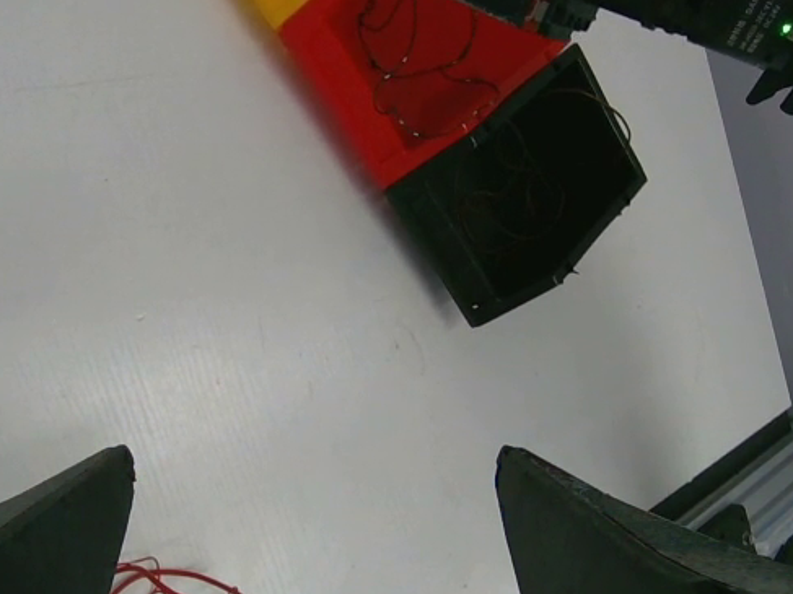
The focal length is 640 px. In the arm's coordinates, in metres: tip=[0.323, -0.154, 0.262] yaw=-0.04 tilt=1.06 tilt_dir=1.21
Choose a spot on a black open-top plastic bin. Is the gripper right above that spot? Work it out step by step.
Black open-top plastic bin: pixel (446, 231)
Going straight down, the gripper lands at: (104, 450)
Offset right in the picture ≈ 0.215 m
Offset up in the picture ≈ 0.150 m
Picture right, in the arm's axes = (cos(yaw), sin(yaw)) = (cos(-0.04), sin(-0.04)) = (0.999, -0.040)
Picture up, in the arm's axes = (-sin(yaw), cos(yaw)) = (0.040, 0.999)
Move = offset right * picture right + offset up * picture up = 0.215 * (0.999, -0.040) + 0.150 * (0.040, 0.999) = (0.221, 0.141) m
Target = tip + move = (0.323, -0.154) + (0.221, 0.141) = (0.544, -0.013) m
Length of the move = sqrt(0.221^2 + 0.141^2) = 0.262 m
Lined up (within 0.02 m)? 0.262 >= 0.02, so no
